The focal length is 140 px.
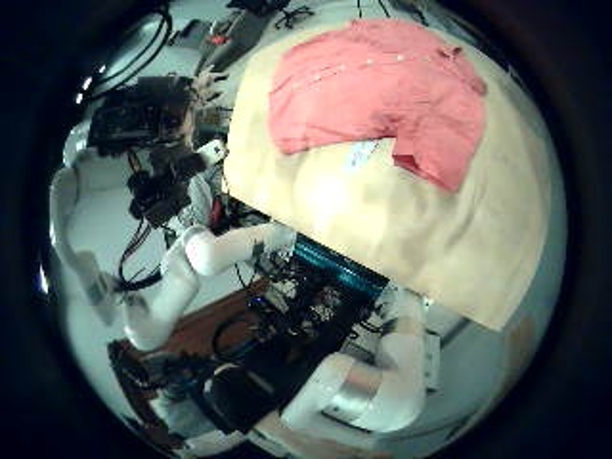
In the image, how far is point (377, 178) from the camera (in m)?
0.276

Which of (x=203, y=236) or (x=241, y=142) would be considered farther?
(x=241, y=142)

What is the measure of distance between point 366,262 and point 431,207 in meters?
0.191

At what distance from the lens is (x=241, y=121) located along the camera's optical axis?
51.6cm

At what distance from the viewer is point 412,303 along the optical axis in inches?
9.43

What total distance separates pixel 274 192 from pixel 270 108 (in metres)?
0.303

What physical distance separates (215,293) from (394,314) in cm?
173.6

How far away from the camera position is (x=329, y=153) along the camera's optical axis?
0.329 m

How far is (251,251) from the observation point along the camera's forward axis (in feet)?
1.286

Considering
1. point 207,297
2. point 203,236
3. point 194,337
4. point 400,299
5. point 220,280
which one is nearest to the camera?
point 400,299

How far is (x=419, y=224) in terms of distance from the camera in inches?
9.43

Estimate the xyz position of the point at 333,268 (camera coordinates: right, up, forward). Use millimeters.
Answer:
(101, -136, 439)

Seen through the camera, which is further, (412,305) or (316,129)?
(316,129)

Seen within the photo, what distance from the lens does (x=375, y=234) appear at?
0.987 feet

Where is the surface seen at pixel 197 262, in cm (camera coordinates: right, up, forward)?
(-23.9, -8.6, 28.2)

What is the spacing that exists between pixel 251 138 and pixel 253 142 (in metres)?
0.025

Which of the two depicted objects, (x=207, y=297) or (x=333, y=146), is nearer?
(x=333, y=146)

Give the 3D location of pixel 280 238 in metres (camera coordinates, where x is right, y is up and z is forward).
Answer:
(-0.071, -0.041, 0.470)

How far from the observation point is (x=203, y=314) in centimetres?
111.0

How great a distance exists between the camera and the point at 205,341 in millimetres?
959

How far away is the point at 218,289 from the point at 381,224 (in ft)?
5.876

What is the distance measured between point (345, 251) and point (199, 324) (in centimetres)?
156.3

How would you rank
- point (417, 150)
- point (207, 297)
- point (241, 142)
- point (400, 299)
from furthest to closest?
point (207, 297), point (241, 142), point (400, 299), point (417, 150)
